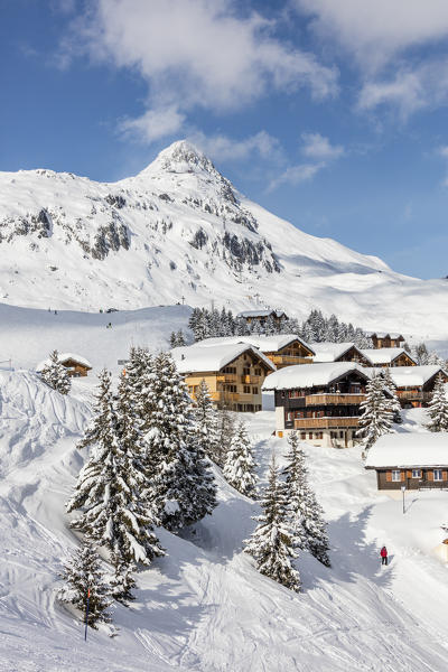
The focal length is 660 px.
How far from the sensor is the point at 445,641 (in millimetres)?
28516

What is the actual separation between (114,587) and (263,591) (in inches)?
322

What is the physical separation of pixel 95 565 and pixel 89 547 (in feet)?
1.78

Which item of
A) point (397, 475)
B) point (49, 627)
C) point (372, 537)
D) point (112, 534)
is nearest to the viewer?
point (49, 627)

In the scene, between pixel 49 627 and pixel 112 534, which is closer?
pixel 49 627

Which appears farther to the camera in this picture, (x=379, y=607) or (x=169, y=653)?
(x=379, y=607)

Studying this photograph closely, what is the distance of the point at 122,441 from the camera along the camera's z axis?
23031 mm

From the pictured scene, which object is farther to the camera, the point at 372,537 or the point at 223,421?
the point at 223,421

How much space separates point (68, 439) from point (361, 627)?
1434 cm

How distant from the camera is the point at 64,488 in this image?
81.8 feet

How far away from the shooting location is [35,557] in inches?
776

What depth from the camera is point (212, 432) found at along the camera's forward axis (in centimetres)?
5006

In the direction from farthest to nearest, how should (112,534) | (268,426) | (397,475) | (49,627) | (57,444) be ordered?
(268,426) → (397,475) → (57,444) → (112,534) → (49,627)

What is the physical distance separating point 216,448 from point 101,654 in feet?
122

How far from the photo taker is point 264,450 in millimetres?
57906

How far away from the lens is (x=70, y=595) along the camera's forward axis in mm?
17516

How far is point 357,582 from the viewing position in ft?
110

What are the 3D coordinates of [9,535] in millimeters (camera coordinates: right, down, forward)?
(-6643, 6192, 20375)

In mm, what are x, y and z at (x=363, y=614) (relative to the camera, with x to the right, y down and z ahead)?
(5965, 11905, 28141)

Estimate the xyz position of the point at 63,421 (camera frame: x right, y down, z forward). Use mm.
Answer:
(-7291, 3887, 29844)

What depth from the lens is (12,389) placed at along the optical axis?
30031 mm

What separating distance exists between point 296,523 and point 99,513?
49.0 ft

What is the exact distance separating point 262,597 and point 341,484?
26.4 m
